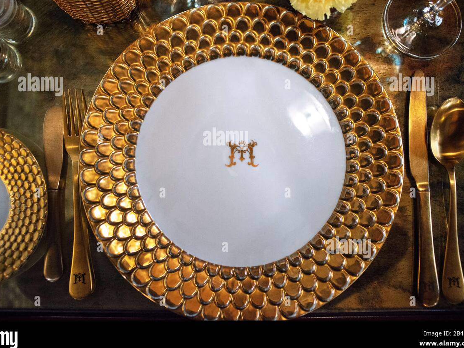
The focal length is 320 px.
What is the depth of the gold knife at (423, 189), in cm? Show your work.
Edge pixels: (414, 74), (429, 307)
Real size across the view ≈ 30.2 cm
Apparent size = √((429 - 414)² + (307 - 74)²) = 233 px
Distance from the camera = focal length · real size / apparent size = 320 · 30.2 / 233 = 41.5 cm
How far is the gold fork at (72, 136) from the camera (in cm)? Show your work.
Edge pixels: (75, 89), (81, 299)
Real size across the view ≈ 26.6 cm
Apparent size = √((81 - 75)² + (299 - 89)²) = 210 px
Distance from the camera = focal length · real size / apparent size = 320 · 26.6 / 210 = 40.5 cm
